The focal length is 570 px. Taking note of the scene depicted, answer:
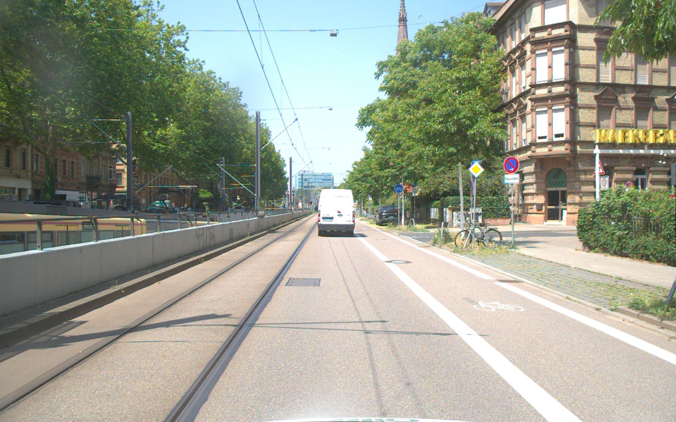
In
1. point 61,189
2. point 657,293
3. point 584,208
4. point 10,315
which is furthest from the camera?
point 61,189

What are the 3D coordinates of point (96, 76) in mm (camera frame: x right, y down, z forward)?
(-17054, -8632, 39335)

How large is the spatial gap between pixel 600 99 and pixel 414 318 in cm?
3550

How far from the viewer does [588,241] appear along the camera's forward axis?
1880 centimetres

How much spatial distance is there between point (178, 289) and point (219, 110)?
69.4 metres

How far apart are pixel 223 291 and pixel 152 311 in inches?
82.7

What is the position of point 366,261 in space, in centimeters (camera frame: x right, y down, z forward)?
(68, 151, 1667)

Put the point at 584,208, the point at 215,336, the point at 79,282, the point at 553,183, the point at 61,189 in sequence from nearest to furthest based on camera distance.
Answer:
1. the point at 215,336
2. the point at 79,282
3. the point at 584,208
4. the point at 553,183
5. the point at 61,189

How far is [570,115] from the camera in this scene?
125 ft

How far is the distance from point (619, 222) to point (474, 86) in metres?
8.30

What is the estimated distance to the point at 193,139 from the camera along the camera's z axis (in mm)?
76272

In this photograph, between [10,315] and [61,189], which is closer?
[10,315]

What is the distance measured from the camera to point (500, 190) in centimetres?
4891

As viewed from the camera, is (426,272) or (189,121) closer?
(426,272)

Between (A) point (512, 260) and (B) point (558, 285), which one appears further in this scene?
(A) point (512, 260)

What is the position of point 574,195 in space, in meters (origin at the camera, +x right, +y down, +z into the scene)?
(15.61, -0.77, 38.38)

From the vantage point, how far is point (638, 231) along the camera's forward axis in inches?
642

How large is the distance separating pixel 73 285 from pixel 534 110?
115ft

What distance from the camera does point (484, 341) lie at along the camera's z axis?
672 cm

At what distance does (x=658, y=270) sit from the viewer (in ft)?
43.0

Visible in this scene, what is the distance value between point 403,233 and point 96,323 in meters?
27.9

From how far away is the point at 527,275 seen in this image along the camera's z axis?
13.1 meters

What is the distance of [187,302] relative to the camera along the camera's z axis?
30.7 feet
